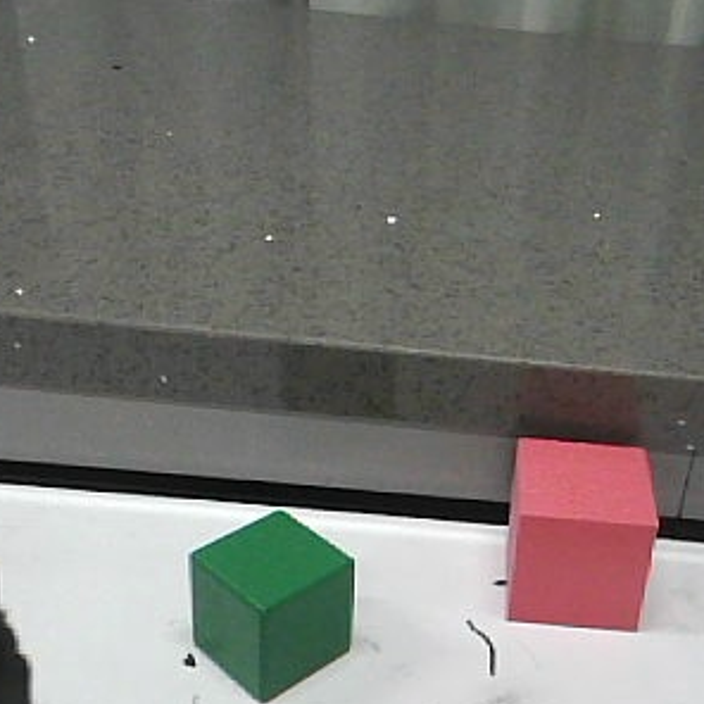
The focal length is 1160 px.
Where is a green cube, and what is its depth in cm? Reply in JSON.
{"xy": [272, 588], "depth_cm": 45.2}
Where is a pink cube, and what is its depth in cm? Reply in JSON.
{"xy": [583, 498], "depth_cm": 50.1}
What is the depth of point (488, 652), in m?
0.501
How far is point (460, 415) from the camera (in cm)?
54.9
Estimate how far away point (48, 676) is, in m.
0.469
